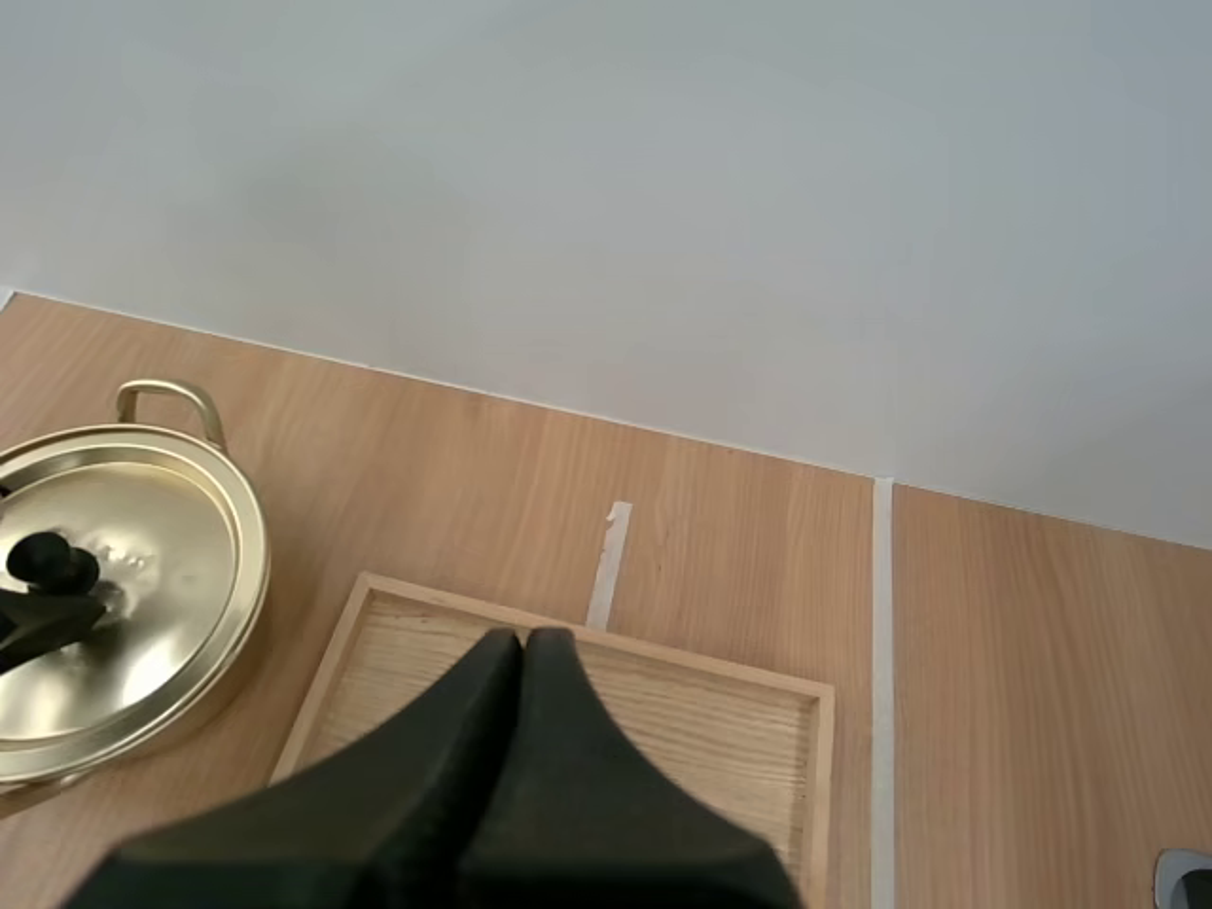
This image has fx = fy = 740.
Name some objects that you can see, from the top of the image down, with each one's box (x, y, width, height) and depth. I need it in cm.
1. gold pot lid: [0, 381, 269, 403]; 35.1 cm
2. wooden tray: [273, 574, 562, 335]; 37.9 cm

